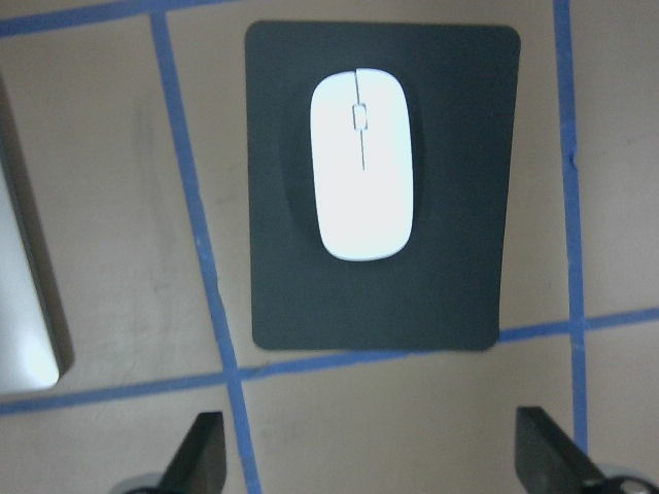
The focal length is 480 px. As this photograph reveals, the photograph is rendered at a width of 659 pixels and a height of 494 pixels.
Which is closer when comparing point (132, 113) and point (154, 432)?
point (132, 113)

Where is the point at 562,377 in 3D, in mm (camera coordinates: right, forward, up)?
(160, 336, -94)

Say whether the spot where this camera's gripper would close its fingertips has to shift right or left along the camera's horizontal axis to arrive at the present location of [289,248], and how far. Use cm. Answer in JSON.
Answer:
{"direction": "left", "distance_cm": 4.1}

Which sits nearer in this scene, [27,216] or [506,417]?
[27,216]

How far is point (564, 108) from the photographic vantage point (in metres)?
0.30

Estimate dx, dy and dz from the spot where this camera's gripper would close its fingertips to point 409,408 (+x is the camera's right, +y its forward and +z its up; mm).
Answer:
(41, 176, -56)

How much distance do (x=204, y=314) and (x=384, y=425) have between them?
0.15m

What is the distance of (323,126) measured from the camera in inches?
11.03

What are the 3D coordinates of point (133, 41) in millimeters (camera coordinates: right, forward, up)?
(-120, 282, 120)

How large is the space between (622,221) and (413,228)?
14.0 centimetres

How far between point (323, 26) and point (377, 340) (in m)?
0.20

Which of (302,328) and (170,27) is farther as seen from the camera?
(302,328)

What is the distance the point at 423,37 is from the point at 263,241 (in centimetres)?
16.0

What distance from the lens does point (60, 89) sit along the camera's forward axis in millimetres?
286

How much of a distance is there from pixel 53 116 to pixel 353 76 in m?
0.18

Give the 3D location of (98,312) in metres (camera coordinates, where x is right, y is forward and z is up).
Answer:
(-0.156, 0.313, -0.045)

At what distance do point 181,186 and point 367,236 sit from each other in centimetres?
12.1

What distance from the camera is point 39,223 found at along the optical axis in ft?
0.98

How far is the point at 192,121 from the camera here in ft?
0.96

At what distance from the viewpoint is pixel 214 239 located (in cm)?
30.7

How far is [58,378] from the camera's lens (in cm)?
31.4

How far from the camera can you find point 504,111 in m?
0.30

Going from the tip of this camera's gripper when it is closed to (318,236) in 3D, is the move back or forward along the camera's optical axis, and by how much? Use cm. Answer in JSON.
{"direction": "forward", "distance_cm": 14.9}

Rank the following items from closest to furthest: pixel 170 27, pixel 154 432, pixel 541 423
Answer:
pixel 541 423 → pixel 170 27 → pixel 154 432

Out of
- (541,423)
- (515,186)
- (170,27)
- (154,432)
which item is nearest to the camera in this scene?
(541,423)

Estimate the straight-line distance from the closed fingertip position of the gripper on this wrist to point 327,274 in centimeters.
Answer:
16.0

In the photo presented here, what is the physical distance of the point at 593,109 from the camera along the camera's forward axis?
0.30m
